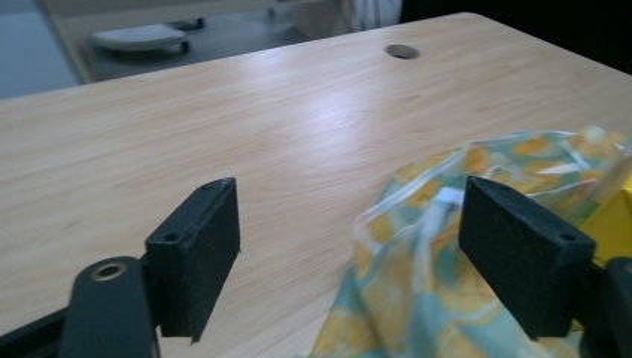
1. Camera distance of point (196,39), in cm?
Approx. 179.9 cm
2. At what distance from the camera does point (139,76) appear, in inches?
Approx. 15.0 in
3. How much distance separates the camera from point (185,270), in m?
Approx. 0.067 m
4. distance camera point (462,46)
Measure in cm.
Approx. 48.4 cm
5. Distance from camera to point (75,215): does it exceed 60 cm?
No
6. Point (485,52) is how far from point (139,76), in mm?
Approx. 472 mm
